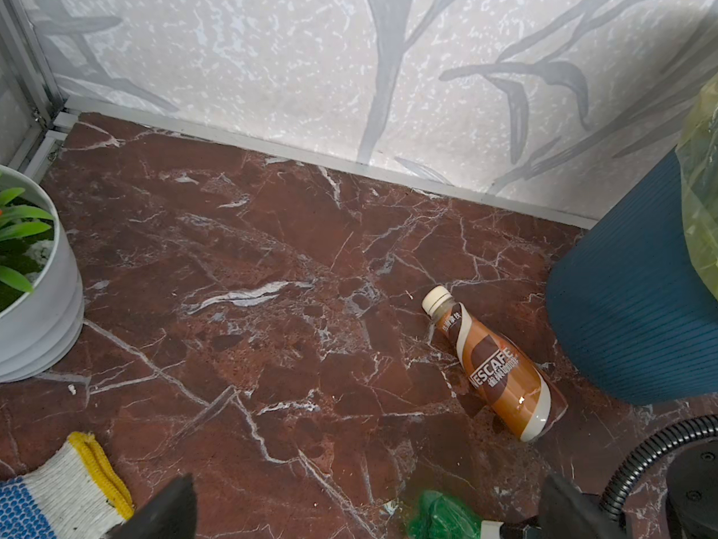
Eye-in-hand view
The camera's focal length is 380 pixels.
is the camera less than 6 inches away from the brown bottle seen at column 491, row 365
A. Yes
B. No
B
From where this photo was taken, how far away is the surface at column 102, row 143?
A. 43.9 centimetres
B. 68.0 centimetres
A
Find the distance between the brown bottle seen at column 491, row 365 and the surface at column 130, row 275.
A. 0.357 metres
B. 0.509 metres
A
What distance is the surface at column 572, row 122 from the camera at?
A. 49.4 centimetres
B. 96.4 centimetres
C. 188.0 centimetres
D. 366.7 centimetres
A
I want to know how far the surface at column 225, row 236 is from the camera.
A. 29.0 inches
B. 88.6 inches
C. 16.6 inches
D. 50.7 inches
C
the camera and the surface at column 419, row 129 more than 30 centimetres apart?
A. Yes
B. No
A
